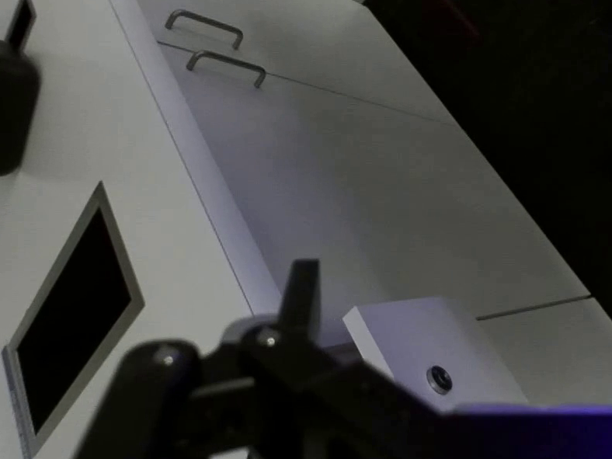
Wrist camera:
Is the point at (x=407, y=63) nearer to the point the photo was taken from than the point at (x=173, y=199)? No.
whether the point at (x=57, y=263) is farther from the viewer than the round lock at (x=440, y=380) Yes.
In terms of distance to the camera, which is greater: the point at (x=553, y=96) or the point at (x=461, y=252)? The point at (x=553, y=96).
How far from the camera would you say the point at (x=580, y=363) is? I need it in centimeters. Roughly 81.9 cm.
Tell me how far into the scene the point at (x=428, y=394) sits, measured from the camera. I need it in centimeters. Roughly 42.4 cm.
